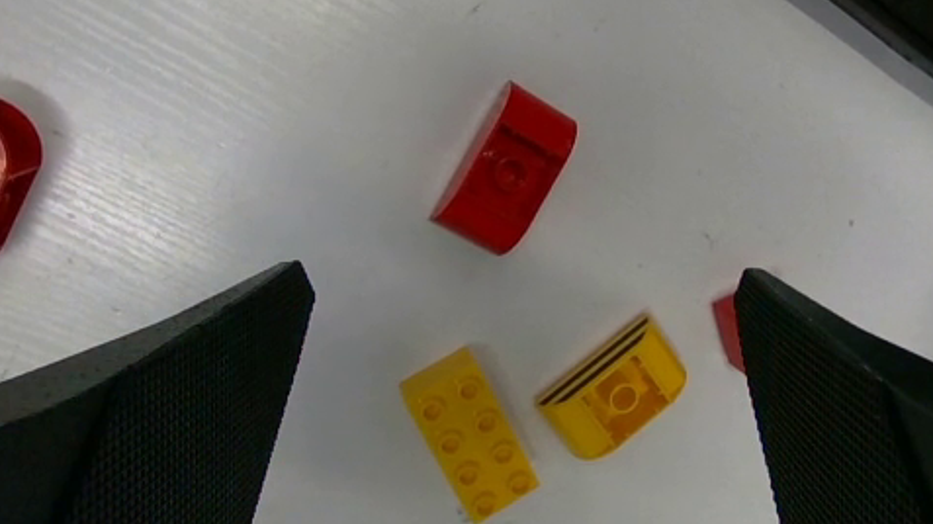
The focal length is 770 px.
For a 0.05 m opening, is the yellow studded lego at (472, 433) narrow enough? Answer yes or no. yes
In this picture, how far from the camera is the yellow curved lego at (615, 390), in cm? It's roughly 31.7 cm from the lens.
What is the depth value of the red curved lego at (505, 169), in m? 0.291 m or so.
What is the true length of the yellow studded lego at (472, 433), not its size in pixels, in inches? About 2.6 in.
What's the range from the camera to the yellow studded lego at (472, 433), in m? The camera is 0.302 m from the yellow studded lego at (472, 433).
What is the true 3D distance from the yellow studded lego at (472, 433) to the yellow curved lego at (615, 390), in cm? They're about 6.1 cm apart.
